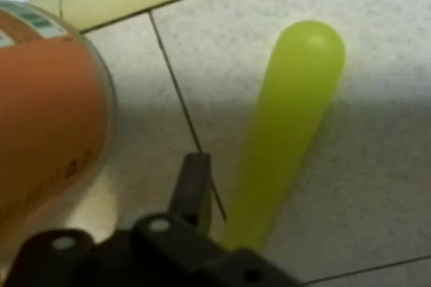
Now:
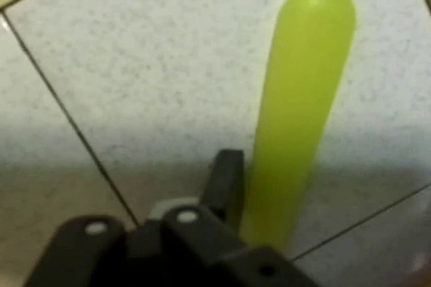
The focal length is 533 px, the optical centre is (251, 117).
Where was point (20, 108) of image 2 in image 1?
[147, 93]
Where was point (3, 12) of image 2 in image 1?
[150, 13]
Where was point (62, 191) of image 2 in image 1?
[166, 166]
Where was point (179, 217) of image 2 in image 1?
on the gripper
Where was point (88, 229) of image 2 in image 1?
on the gripper
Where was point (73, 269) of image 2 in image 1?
on the gripper
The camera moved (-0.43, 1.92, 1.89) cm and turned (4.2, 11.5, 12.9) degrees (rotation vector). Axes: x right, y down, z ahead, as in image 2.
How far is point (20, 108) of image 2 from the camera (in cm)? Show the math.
In image 1: (147, 93)
Lens distortion: small
Without the rotation = (147, 93) rotated by (-4.2, -11.5, -12.9) degrees = (32, 170)
Shift in y = 170 - 108 = 62 px
Pixels from centre = 170 - 117 = 53 px
Depth = (focal length · move down - pixels from centre · move ahead) / shift = (533 · 1.92 - 53 · 1.89) / 62 = (1023.36 - 100.17) / 62 = 923.19 / 62 = 14.9 cm
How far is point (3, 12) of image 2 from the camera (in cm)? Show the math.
In image 1: (150, 13)
Lens distortion: small
Without the rotation = (150, 13) rotated by (-4.2, -11.5, -12.9) degrees = (18, 86)
Shift in y = 86 - 12 = 74 px
Pixels from centre = 86 - 117 = -31 px
Depth = (focal length · move down - pixels from centre · move ahead) / shift = (533 · 1.92 - (-31) · 1.89) / 74 = (1023.36 - (-58.59)) / 74 = 1081.95 / 74 = 14.6 cm
